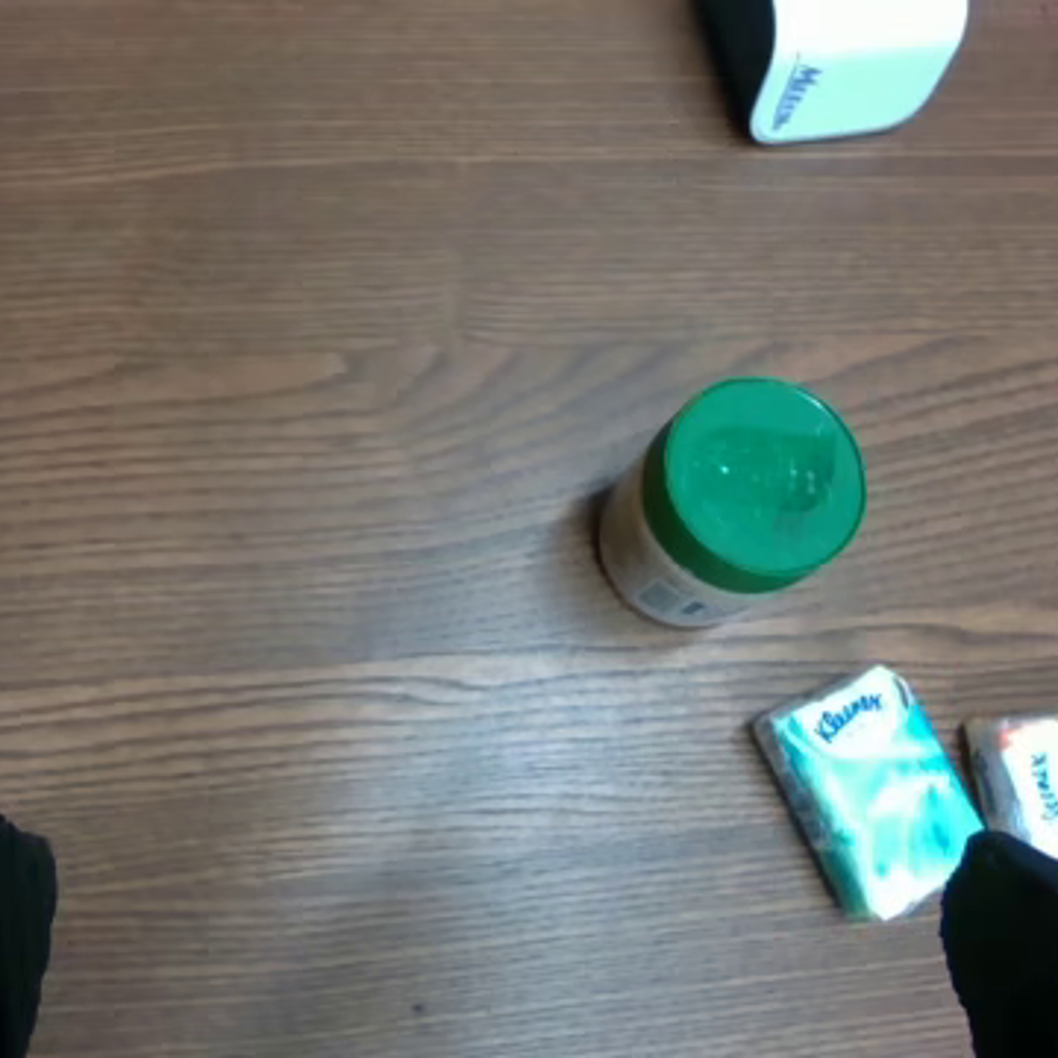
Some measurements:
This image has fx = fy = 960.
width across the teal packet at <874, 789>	55mm
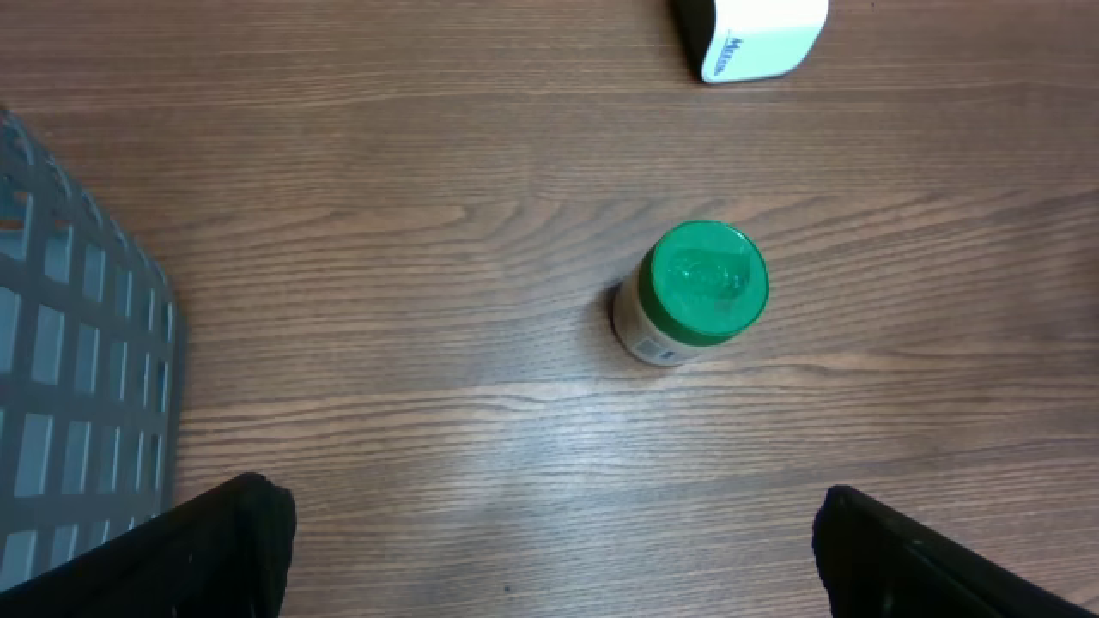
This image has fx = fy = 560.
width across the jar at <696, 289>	60mm
